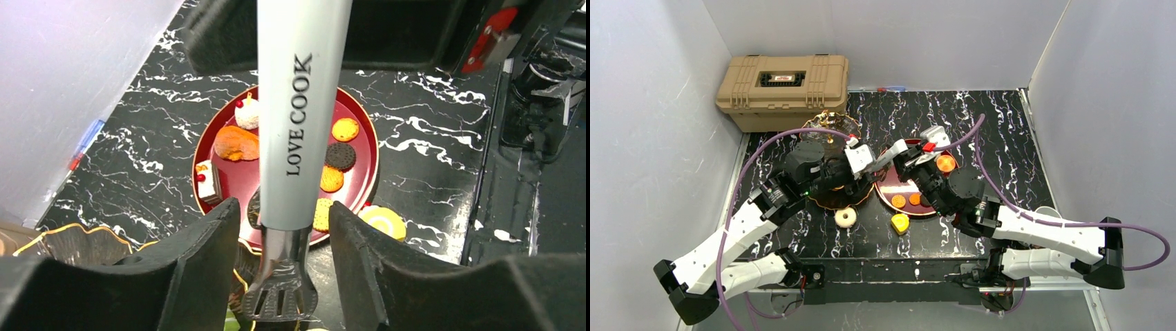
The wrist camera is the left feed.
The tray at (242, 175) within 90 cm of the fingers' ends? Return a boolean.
true

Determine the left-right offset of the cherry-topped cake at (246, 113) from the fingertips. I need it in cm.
left by 6.9 cm

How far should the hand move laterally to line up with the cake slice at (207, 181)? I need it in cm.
left by 12.3 cm

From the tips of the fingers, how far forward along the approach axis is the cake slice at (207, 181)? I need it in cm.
20.2 cm

